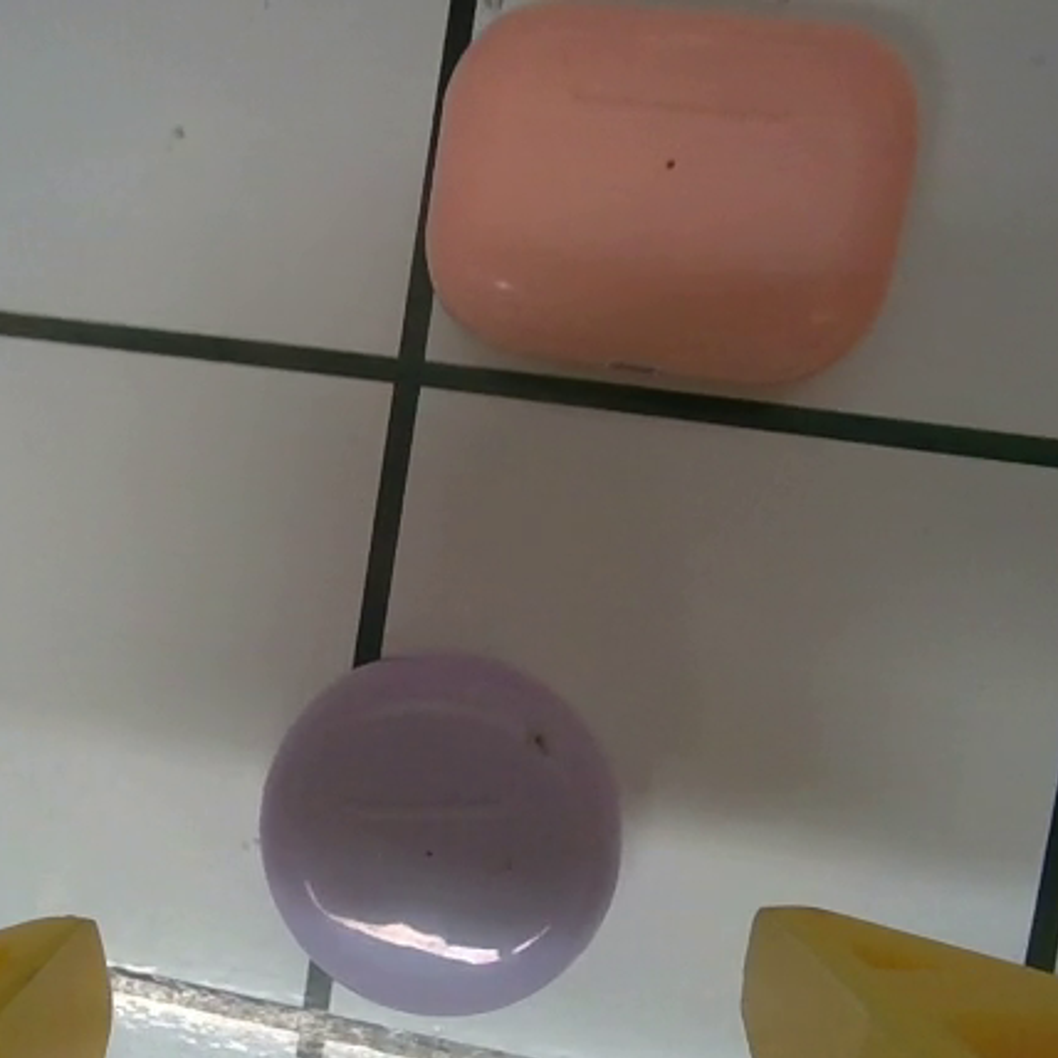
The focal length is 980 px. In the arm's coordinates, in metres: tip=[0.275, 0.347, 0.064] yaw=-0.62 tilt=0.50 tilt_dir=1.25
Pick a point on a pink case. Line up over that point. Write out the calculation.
Pink case: at (668, 196)
Spot straight below the gripper: (463, 872)
Error right in the image ~ 0.028 m
Error up in the image ~ 0.084 m
Image right, in the arm's axes = (cos(yaw), sin(yaw)) = (cos(-0.62), sin(-0.62)) = (0.814, -0.581)
Image up, in the arm's axes = (-sin(yaw), cos(yaw)) = (0.581, 0.814)
Move = error right * image right + error up * image up = 0.028 * (0.814, -0.581) + 0.084 * (0.581, 0.814) = (0.072, 0.052) m
Target = tip + move = (0.275, 0.347) + (0.072, 0.052) = (0.347, 0.399) m
Length of the move = sqrt(0.072**2 + 0.052**2) = 0.089 m
Lined up before the move (within 0.02 m)? 0.089 >= 0.02, so no
